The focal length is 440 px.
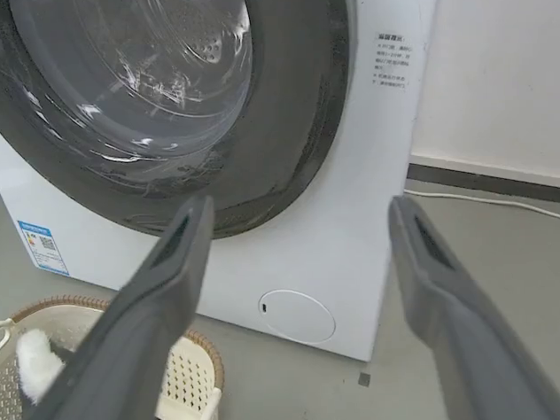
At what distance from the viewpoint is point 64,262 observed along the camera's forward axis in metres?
0.746

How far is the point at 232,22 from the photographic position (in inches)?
17.26

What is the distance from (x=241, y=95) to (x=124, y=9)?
6.41 inches

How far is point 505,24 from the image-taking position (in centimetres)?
77.9

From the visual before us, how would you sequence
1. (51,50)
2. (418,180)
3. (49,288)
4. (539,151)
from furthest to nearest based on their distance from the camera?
(418,180) > (539,151) > (49,288) > (51,50)

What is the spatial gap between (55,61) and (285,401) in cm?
54.2

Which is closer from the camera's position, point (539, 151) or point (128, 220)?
point (128, 220)

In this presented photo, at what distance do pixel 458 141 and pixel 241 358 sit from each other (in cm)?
64.8

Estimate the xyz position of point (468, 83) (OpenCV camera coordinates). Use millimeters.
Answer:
(386, -259, 867)

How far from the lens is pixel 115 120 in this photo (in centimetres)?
55.6

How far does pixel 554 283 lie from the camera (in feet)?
2.564

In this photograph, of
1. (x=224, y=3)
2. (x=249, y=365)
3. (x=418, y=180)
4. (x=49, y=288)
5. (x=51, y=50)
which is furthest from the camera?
(x=418, y=180)

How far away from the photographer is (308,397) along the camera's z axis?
634mm

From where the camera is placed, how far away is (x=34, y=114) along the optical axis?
0.527 metres

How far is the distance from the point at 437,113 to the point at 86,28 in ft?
2.326

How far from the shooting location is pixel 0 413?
55.3 cm

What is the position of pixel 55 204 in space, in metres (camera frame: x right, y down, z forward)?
(-0.334, -0.009, 0.656)

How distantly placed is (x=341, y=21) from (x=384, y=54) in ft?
0.210

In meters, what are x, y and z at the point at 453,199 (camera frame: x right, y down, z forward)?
(0.397, -0.024, 0.989)

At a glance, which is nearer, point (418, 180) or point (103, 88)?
point (103, 88)

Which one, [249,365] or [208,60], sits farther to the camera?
[249,365]

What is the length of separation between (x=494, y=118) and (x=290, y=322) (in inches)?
24.16

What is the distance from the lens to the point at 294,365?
2.205 feet
